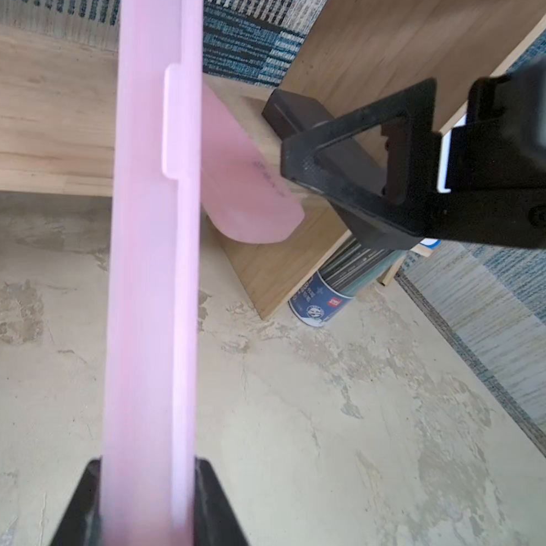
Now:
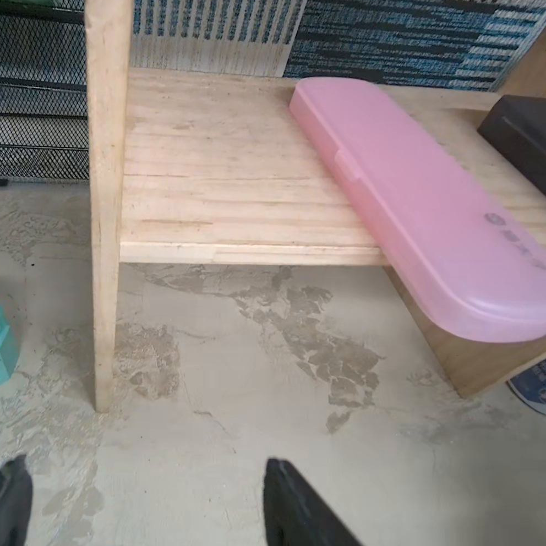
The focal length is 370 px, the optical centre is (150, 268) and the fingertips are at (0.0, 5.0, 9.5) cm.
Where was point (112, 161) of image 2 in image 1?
out of view
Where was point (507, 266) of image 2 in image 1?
[262, 194]
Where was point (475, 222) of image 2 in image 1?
[247, 166]
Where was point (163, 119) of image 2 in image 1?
[16, 71]
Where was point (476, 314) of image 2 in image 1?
[241, 223]
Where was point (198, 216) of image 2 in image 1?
[49, 152]
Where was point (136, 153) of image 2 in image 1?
out of view
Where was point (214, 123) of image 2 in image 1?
[64, 81]
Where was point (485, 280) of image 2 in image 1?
[248, 201]
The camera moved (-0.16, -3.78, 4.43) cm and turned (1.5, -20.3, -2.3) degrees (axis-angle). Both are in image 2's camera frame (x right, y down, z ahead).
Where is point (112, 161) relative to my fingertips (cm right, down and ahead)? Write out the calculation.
Match in image 1: out of view, so can't triangulate
Estimated depth ≈ 15.0 cm
Right of the camera ≈ -1.6 cm
Down from the camera ≈ -4.1 cm
From the fingertips = (right, down, depth) - fingertips = (-1.6, -4.1, 15.0) - (0.0, 5.0, 9.5) = (-1.6, -9.1, 5.5) cm
Between the fingers? no
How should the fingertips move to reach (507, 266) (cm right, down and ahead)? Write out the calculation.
Match in image 1: (262, 194)
Lens distortion: small
Corrected for the turn = (262, 194) rotated by (-1.5, 20.3, 2.3) degrees = (433, 199)
Disparity in x = 433 - 507 = -74 px
Pixels from centre = 433 - 150 = 283 px
Depth = (focal length · move right - pixels from centre · move ahead) / disparity = (370 · (-0.16) - 283 · 4.43) / (-74) = (-59.2 - 1253.69) / (-74) = -1312.89 / (-74) = 17.7 cm
Right of the camera = (x - centre x) · depth / focal length = (507 - 150) · 17.7 / 370 = 17.1 cm
Down from the camera = (y - centre y) · depth / focal length = (266 - 268) · 17.7 / 370 = -0.1 cm
From the fingertips = (right, down, depth) - fingertips = (17.1, -0.1, 17.7) - (0.0, 5.0, 9.5) = (17.1, -5.1, 8.2) cm
Between the fingers? no
